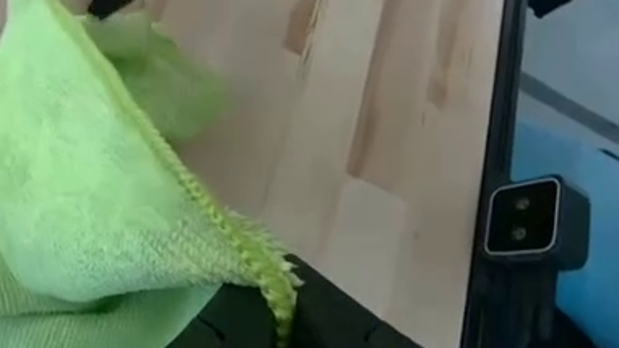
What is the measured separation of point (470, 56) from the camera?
37.3 cm

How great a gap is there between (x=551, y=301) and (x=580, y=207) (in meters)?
0.05

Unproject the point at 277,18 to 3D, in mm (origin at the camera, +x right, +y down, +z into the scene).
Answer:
(-20, -88, 303)

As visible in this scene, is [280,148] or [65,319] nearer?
[65,319]

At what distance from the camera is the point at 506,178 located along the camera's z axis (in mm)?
359

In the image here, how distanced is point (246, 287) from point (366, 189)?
0.22m

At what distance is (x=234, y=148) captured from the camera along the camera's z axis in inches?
10.60

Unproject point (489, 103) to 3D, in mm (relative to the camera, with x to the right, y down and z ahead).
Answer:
(117, -47, 370)

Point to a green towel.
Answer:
[33, 200]

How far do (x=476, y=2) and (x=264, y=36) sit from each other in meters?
0.17

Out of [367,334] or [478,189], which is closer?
[367,334]

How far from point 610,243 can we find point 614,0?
138.0cm

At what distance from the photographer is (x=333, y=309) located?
79 mm

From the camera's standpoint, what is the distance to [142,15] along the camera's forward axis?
10.18 inches

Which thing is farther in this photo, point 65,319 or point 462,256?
point 462,256

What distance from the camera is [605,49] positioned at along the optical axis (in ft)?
4.88

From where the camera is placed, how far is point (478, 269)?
326 mm

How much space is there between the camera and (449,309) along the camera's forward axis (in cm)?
31.1
